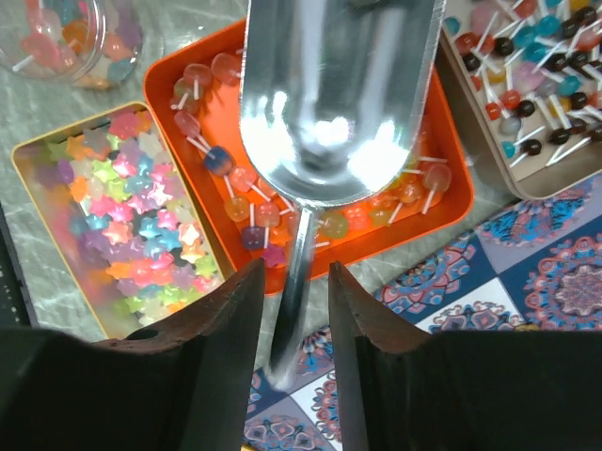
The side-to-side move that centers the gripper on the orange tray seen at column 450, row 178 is 11.5 cm to the right.
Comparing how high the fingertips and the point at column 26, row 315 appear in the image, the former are higher.
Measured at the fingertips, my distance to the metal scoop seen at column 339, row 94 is 6.9 cm.
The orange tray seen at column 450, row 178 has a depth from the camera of 28.9 cm.
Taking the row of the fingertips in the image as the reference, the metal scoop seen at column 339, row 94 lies above it.
